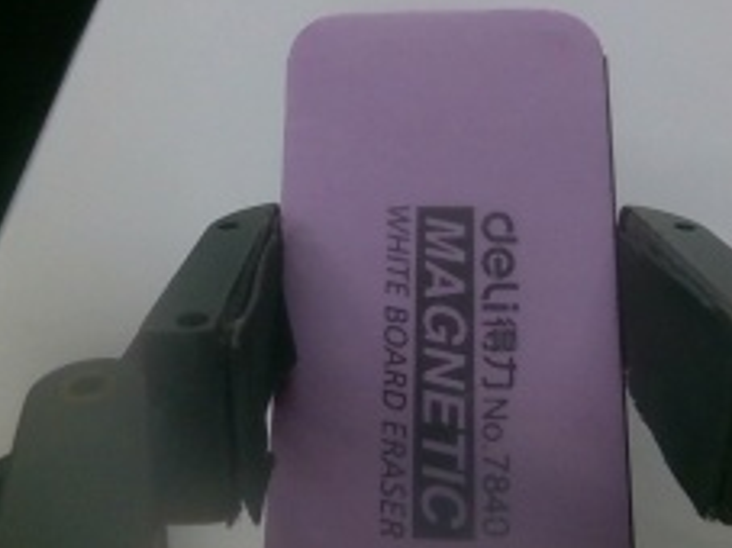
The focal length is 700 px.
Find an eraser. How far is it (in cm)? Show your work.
Pixel: (449, 485)
Endpoints: (288, 307), (614, 307)
Span in pixels = 614 − 288 = 326 px
Actual span ≈ 4.3 cm
Distance = focal length × actual span ÷ span in pixels = 700 × 4.3 ÷ 326 = 9.2 cm
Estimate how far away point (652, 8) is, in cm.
18.6
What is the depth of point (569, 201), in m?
0.10
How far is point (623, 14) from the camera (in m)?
0.19
